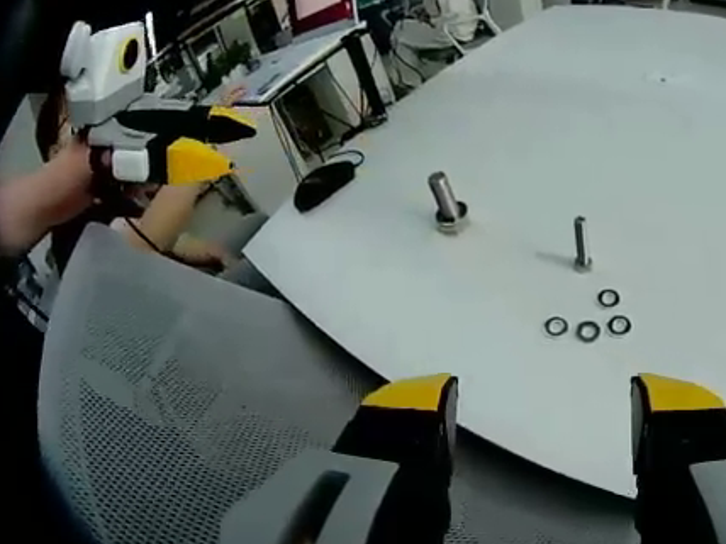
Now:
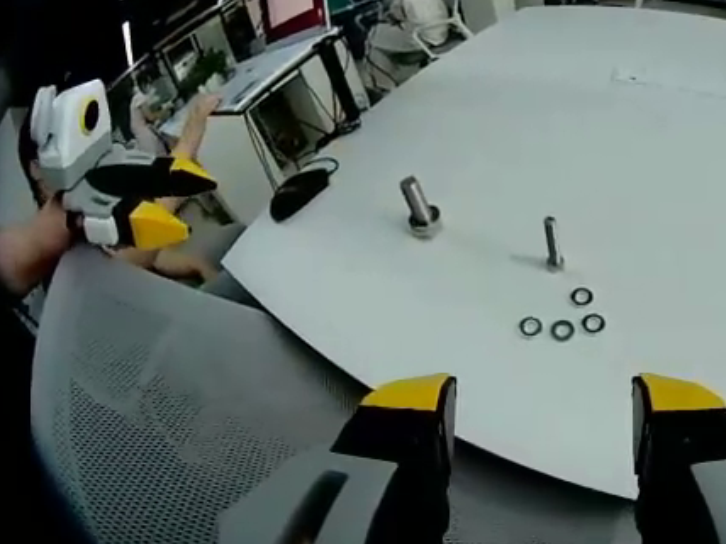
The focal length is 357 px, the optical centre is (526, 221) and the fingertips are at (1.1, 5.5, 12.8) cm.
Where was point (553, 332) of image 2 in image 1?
[579, 333]
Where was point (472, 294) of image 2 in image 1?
[497, 291]
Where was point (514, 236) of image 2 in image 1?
[543, 235]
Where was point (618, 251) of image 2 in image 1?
[646, 253]
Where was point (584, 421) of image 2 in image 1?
[602, 422]
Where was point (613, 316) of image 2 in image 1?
[639, 318]
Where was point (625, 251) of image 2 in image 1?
[652, 254]
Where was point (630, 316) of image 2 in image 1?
[655, 318]
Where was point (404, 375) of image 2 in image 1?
[412, 373]
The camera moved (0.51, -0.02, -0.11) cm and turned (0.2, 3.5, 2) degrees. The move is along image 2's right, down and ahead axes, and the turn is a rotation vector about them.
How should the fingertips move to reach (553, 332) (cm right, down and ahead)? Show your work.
Match in image 1: (579, 333)
Lens distortion: small
With the camera's turn undone = (579, 333) rotated by (-0.2, -3.5, -2) degrees = (561, 332)
Disparity in x = 561 - 553 = 8 px, too small to triangulate
Depth ≈ 28.0 cm
Right of the camera ≈ 2.2 cm
Down from the camera ≈ 9.0 cm
From the fingertips = (right, down, depth) - fingertips = (2.2, 9.0, 28.0) - (1.1, 5.5, 12.8) = (1.1, 3.5, 15.2) cm
Is that point where the fingertips would close? no
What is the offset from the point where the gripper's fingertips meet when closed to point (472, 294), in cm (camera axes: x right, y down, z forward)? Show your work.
Match in image 1: (497, 291)
Lens distortion: small
With the camera's turn undone = (497, 291) rotated by (-0.2, -3.5, -2) degrees = (477, 294)
Disparity in x = 477 - 472 = 5 px, too small to triangulate
Depth ≈ 31.8 cm
Right of the camera = (x - centre x) × depth / focal length = (472 - 526) × 31.8 / 357 = -4.8 cm
Down from the camera = (y - centre y) × depth / focal length = (294 - 221) × 31.8 / 357 = 6.5 cm
From the fingertips = (right, down, depth) - fingertips = (-4.8, 6.5, 31.8) - (1.1, 5.5, 12.8) = (-5.9, 1.0, 19.0) cm
Is that point where the fingertips would close? no
